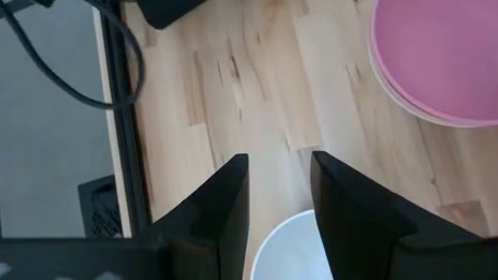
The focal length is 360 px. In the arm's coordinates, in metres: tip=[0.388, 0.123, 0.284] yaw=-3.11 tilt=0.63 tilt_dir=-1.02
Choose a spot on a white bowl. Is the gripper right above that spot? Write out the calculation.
White bowl: pixel (291, 273)
Where the gripper would land: (348, 171)
Offset right in the picture ≈ -0.059 m
Offset up in the picture ≈ -0.101 m
Picture right, in the arm's axes = (cos(yaw), sin(yaw)) = (cos(-3.11), sin(-3.11)) = (-1.000, -0.032)
Picture up, in the arm's axes = (-sin(yaw), cos(yaw)) = (0.032, -1.000)
Move = offset right × picture right + offset up × picture up = -0.059 × (-1.000, -0.032) + (-0.101) × (0.032, -1.000) = (0.056, 0.103) m
Goal = tip + move = (0.388, 0.123) + (0.056, 0.103) = (0.444, 0.226) m
Distance to move = √(0.056² + 0.103²) = 0.117 m
Lined up (within 0.02 m)? 0.117 ≥ 0.02, so no
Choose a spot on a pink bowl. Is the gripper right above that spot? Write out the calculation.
Pink bowl: pixel (481, 33)
Where the gripper would land: (348, 171)
Offset right in the picture ≈ 0.121 m
Offset up in the picture ≈ 0.117 m
Picture right, in the arm's axes = (cos(yaw), sin(yaw)) = (cos(-3.11), sin(-3.11)) = (-1.000, -0.032)
Picture up, in the arm's axes = (-sin(yaw), cos(yaw)) = (0.032, -1.000)
Move = offset right × picture right + offset up × picture up = 0.121 × (-1.000, -0.032) + 0.117 × (0.032, -1.000) = (-0.117, -0.121) m
Goal = tip + move = (0.388, 0.123) + (-0.117, -0.121) = (0.271, 0.002) m
Distance to move = √((-0.117)² + (-0.121)²) = 0.168 m
Lined up (within 0.02 m)? 0.168 ≥ 0.02, so no
